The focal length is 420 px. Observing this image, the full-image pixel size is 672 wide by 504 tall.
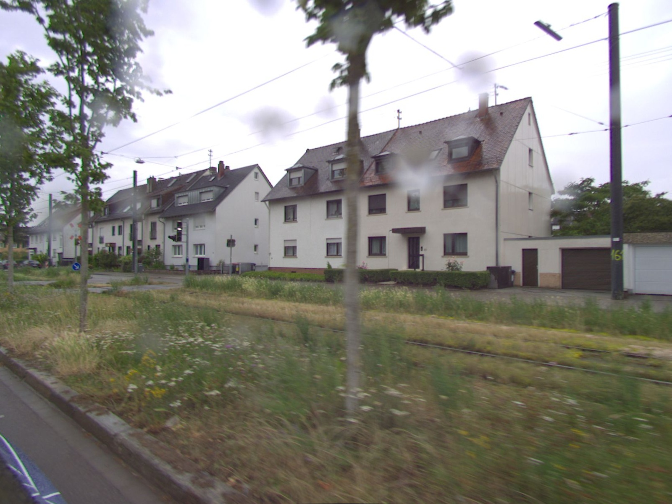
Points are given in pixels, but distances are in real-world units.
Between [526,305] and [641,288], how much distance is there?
10.5m

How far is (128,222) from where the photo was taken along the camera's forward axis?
2163 inches

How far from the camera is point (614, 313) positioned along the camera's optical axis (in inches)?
366

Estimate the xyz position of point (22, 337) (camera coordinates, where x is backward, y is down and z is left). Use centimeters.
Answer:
(-682, 133, 498)

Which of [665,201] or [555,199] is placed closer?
[665,201]

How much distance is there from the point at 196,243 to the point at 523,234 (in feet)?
104

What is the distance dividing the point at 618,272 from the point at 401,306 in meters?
9.71

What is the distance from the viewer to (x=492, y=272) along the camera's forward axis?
21.0 m

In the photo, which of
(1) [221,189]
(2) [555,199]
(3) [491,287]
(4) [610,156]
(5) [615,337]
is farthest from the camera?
(1) [221,189]

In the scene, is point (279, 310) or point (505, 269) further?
point (505, 269)

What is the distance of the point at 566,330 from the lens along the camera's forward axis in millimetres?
8958

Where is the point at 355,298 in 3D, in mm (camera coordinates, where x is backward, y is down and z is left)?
(-14646, 1573, -686)

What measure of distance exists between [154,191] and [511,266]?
50612mm

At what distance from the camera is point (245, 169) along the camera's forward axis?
46.2 metres

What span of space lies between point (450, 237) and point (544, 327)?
626 inches

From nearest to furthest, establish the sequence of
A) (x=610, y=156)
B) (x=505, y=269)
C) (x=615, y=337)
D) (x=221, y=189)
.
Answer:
(x=615, y=337) < (x=610, y=156) < (x=505, y=269) < (x=221, y=189)

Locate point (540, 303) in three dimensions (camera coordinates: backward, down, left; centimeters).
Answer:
(-1067, 128, -529)

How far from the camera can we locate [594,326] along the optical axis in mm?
8906

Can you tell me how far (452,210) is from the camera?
24.4m

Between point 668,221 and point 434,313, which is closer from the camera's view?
point 434,313

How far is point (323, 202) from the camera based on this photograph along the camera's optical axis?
31.6 meters

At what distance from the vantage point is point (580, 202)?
2719 centimetres

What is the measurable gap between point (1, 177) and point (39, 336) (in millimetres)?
5993
